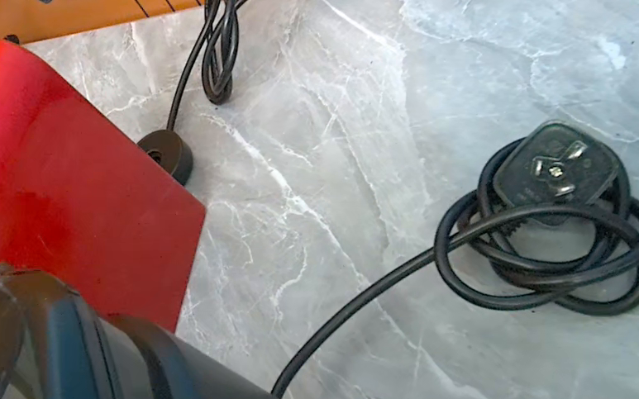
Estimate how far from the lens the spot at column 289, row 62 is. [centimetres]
47.3
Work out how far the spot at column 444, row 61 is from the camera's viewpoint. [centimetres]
42.1
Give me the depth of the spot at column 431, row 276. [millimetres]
347
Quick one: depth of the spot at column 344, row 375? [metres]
0.332
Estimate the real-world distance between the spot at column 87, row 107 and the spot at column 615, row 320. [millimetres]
300
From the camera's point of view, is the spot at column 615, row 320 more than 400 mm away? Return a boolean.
False
